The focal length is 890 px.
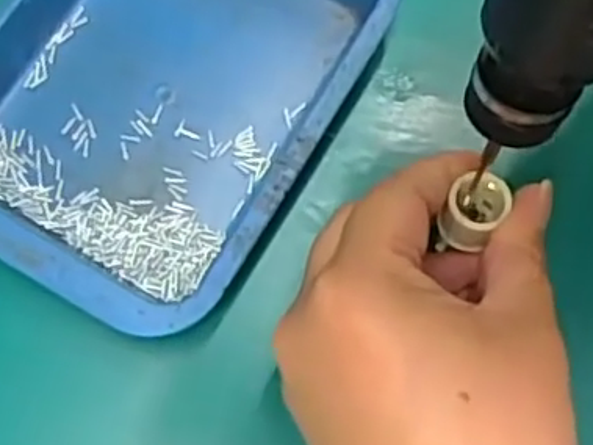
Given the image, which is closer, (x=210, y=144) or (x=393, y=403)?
(x=393, y=403)

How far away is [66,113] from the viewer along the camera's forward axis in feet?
1.019

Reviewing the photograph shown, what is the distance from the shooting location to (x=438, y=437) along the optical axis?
21.1cm

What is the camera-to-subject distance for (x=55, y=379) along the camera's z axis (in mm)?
286

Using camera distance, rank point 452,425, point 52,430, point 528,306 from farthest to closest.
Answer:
point 52,430, point 528,306, point 452,425

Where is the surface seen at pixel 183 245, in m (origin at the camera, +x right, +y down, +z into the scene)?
(-0.037, 0.007, 0.294)

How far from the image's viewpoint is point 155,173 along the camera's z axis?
0.996 ft

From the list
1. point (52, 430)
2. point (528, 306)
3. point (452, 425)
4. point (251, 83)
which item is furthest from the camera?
point (251, 83)

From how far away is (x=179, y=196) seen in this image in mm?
302

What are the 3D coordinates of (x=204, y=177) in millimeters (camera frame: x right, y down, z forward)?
(-32, -15, 304)

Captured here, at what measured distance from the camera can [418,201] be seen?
249 mm

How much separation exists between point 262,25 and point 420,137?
7.1 cm

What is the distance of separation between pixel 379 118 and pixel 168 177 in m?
0.078

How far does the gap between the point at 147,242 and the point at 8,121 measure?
69mm

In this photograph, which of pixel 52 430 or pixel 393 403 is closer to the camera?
pixel 393 403

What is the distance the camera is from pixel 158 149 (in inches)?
12.06

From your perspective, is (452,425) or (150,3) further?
(150,3)

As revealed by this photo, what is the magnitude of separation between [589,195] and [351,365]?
0.134 metres

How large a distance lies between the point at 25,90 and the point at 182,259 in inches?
3.40

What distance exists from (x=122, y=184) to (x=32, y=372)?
6.8cm

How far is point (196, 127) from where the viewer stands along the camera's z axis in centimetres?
30.9

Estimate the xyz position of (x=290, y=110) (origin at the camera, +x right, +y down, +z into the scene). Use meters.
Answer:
(-0.002, -0.040, 0.314)

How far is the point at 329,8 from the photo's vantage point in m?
0.326
